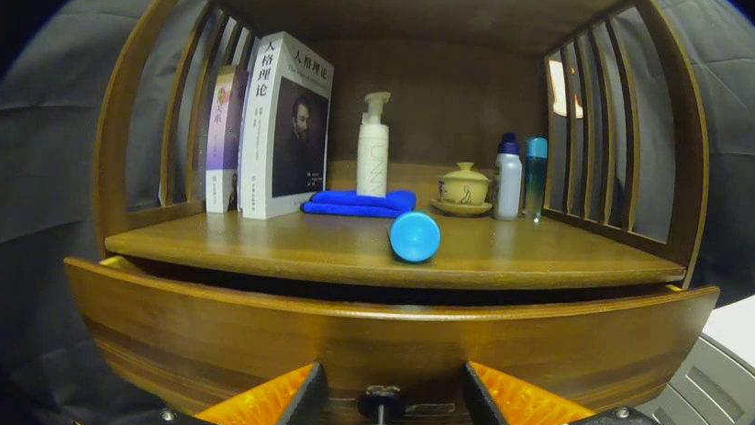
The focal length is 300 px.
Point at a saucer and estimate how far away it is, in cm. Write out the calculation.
Location: (462, 209)
Edge pixels: (434, 207), (490, 210)
Span in pixels = sqrt((490 - 434)^2 + (210 - 207)^2) = 56 px
Real span: about 8.0 cm
Distance = focal length * real span / span in pixels = 300 * 8.0 / 56 = 42.9 cm
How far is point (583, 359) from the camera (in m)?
0.143
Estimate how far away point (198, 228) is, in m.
0.259
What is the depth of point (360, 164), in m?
0.418
